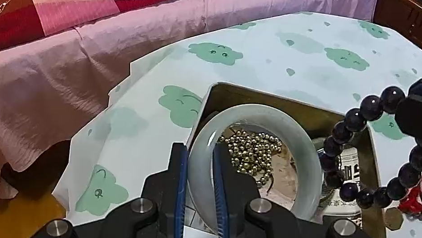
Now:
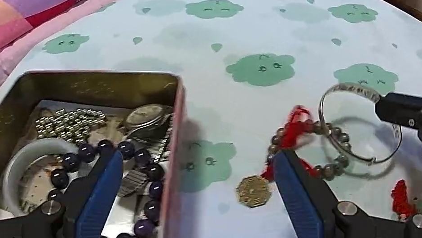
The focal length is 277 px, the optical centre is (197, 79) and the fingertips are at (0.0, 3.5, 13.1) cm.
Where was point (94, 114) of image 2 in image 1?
[272, 140]
